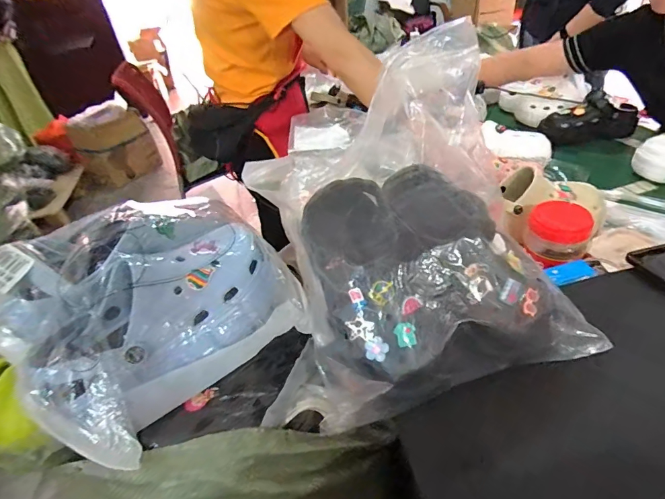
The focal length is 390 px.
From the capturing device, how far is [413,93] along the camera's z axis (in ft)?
1.62

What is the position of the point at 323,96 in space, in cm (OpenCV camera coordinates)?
(-2.6, -46.9, 119.5)

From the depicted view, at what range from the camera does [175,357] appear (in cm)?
38.0

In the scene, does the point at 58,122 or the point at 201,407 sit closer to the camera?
the point at 201,407

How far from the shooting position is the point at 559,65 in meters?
1.08

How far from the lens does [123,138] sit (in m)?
2.27

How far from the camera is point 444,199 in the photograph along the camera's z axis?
1.269ft

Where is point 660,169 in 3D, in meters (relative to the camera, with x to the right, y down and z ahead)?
(0.706, -0.173, 0.814)

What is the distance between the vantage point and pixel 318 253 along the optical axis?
409mm

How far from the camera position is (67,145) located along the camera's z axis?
80.06 inches

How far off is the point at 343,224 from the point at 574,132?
905mm

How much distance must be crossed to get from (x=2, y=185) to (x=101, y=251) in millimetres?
1073

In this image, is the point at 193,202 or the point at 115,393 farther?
the point at 193,202

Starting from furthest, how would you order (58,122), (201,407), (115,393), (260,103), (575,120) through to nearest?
(58,122)
(575,120)
(260,103)
(201,407)
(115,393)

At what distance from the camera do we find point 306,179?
465 millimetres

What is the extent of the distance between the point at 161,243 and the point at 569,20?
4.589 ft

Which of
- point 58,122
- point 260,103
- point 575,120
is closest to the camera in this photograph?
point 260,103

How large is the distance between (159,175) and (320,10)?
2117 millimetres

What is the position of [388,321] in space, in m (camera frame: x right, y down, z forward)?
(0.055, 0.070, 0.375)

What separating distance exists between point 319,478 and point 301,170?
0.35m

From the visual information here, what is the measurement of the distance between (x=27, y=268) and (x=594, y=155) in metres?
1.10

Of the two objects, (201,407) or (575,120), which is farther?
(575,120)

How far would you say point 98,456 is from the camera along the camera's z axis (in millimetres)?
334
